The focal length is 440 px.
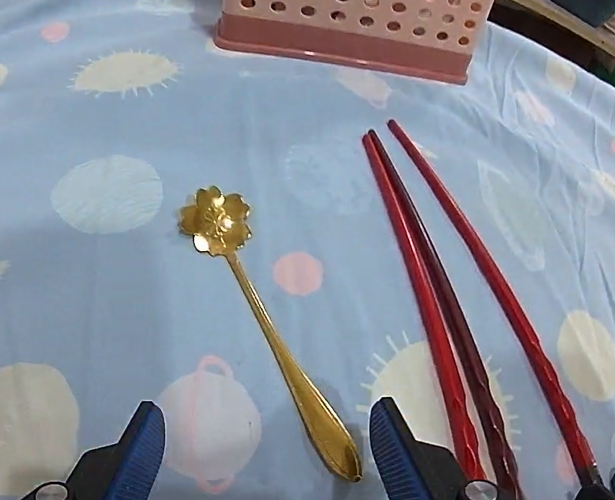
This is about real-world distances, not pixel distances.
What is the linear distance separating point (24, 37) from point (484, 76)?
1.154 ft

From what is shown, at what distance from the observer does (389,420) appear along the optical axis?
10.6 centimetres

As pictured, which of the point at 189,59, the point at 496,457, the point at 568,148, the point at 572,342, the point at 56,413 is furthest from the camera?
the point at 568,148

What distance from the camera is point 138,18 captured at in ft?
0.911

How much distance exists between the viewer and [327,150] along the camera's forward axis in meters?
0.218

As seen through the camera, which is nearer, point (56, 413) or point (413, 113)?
point (56, 413)

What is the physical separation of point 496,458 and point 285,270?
0.353 feet

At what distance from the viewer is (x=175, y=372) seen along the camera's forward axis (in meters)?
0.136

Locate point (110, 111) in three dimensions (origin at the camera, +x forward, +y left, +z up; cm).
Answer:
(20.4, 9.9, 7.4)

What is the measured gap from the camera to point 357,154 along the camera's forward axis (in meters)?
0.221

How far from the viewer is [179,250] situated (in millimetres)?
164

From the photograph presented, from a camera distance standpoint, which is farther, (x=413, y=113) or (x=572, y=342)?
(x=413, y=113)

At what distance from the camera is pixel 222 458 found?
0.122 m

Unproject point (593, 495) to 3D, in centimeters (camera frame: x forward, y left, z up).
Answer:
(12.8, -11.7, -9.2)

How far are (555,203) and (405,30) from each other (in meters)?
0.147

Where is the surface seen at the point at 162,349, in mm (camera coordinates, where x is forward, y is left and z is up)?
(139, 48, -33)

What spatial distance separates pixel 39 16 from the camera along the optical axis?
0.838 feet

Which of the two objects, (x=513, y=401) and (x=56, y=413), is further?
(x=513, y=401)

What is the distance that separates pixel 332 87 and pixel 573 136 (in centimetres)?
21.6

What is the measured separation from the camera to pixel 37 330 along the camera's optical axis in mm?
131

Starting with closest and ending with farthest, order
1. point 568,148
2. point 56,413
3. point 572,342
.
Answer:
point 56,413 < point 572,342 < point 568,148

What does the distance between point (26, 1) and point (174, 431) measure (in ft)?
1.136

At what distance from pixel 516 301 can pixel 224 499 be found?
5.80 inches
